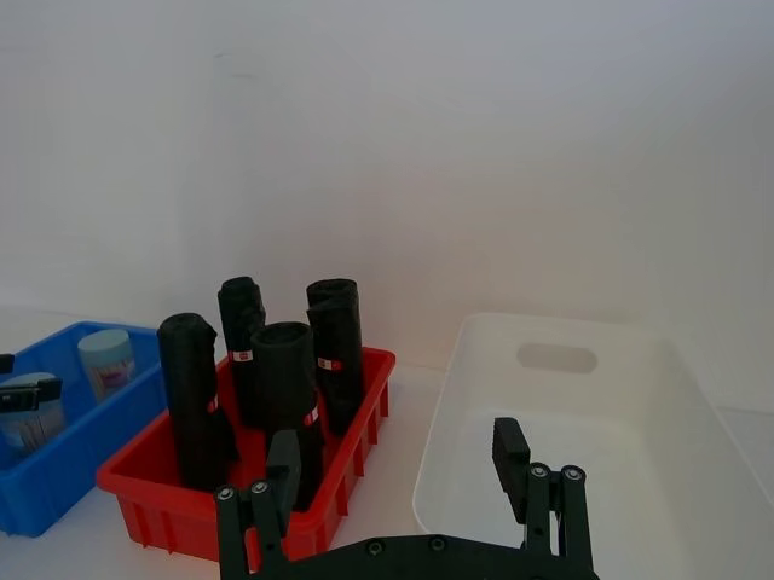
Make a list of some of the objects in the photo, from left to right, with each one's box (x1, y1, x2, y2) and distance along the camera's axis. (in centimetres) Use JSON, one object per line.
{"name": "blue plastic basket", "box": [0, 323, 166, 536], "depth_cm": 37.1}
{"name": "red plastic basket", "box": [97, 348, 395, 569], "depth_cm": 34.3}
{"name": "black plastic bag roll", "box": [157, 313, 238, 492], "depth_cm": 39.3}
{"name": "black plastic bag roll", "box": [218, 277, 266, 428], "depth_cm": 44.9}
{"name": "black plastic bag roll", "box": [253, 323, 324, 511], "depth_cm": 34.2}
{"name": "black plastic bag roll", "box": [307, 279, 364, 436], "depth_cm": 42.8}
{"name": "white plastic bin", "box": [414, 314, 774, 580], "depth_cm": 38.6}

